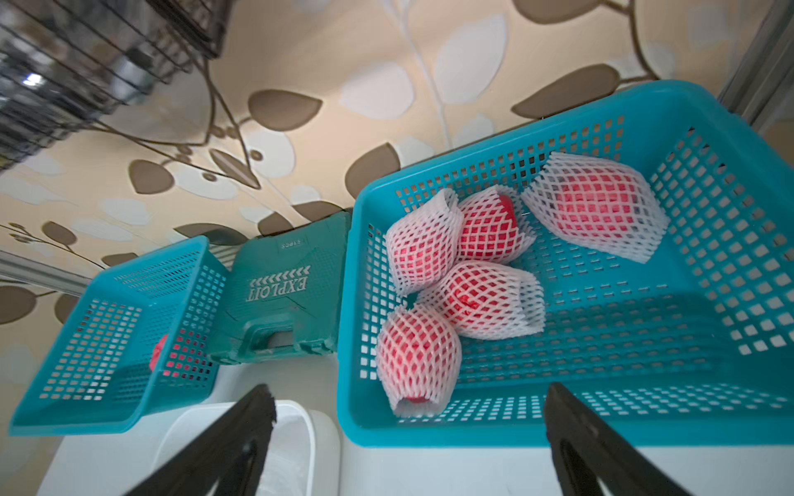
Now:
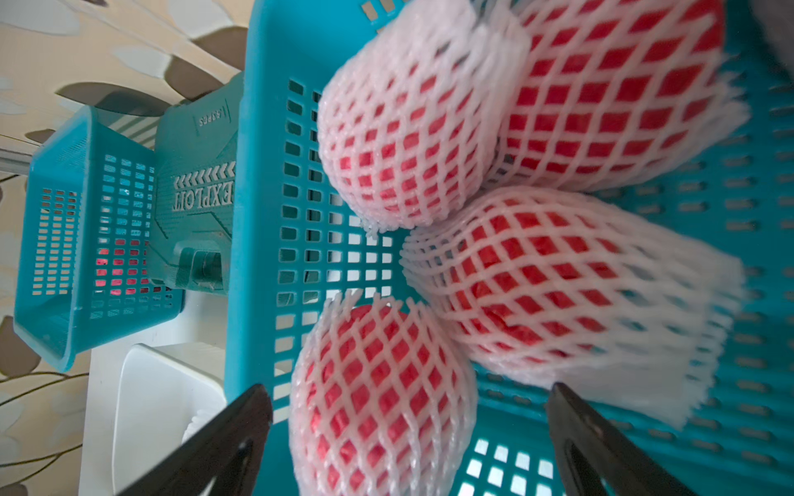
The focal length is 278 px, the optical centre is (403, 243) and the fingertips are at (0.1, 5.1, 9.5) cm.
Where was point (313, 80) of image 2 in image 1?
[378, 225]
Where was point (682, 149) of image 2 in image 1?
[515, 247]
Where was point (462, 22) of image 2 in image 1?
[442, 210]
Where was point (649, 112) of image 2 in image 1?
[500, 234]
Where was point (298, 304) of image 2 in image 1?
[368, 324]
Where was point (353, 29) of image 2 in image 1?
[394, 207]
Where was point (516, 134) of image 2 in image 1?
[463, 243]
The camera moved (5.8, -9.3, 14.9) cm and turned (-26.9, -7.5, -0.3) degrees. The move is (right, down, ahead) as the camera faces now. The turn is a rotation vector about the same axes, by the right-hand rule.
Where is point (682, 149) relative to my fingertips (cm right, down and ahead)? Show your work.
Same point in image 1: (515, 247)
Lens distortion: small
With the camera's turn undone = (515, 247) rotated by (26.9, 7.5, 0.3) degrees = (577, 103)
Disparity in x = 577 - 682 = -105 px
Pixels from centre = 577 - 403 = 174 px
Depth = (focal length · move right - pixels from centre · move ahead) / disparity = (278 · 5.8 - 174 · 14.9) / (-105) = (1612.4 - 2592.6) / (-105) = -980.2 / (-105) = 9.3 cm
Right of the camera ≈ 9.4 cm
Down from the camera ≈ -2.9 cm
From the fingertips = (right, down, depth) - fingertips = (9.4, -2.9, 9.3) - (0.1, 5.1, 9.5) = (9.3, -8.0, -0.2) cm
Between the fingers? no
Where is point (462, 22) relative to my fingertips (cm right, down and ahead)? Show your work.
Same point in image 1: (442, 210)
Lens distortion: small
With the camera's turn undone = (442, 210) rotated by (26.9, 7.5, 0.3) degrees = (493, 54)
Disparity in y = 54 - 22 = 32 px
Pixels from centre = 54 - 243 = -189 px
Depth = (focal length · move down - pixels from centre · move ahead) / disparity = (278 · (-9.3) - (-189) · 14.9) / 32 = (-2585.4 - (-2816.1)) / 32 = 230.7 / 32 = 7.2 cm
Right of the camera ≈ 1.5 cm
Down from the camera ≈ -5.3 cm
From the fingertips = (right, down, depth) - fingertips = (1.5, -5.3, 7.2) - (0.1, 5.1, 9.5) = (1.4, -10.4, -2.3) cm
Between the fingers? no
